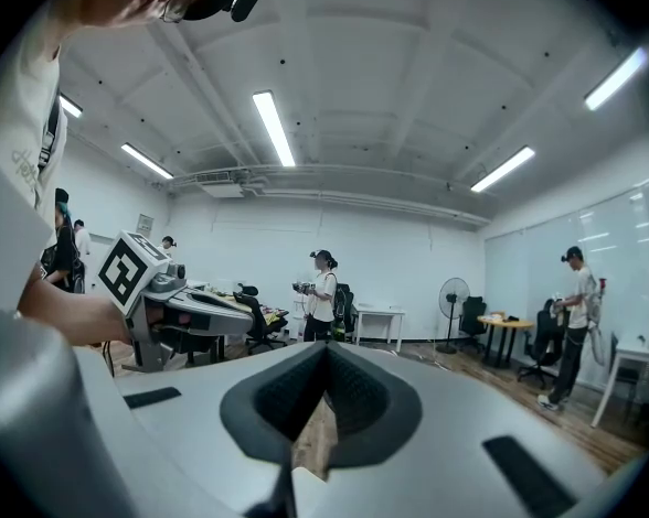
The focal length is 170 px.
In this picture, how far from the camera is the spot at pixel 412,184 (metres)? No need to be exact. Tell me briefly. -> The camera sees the spot at pixel 412,184 at a depth of 3.36 metres.
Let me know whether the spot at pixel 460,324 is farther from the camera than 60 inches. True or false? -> True
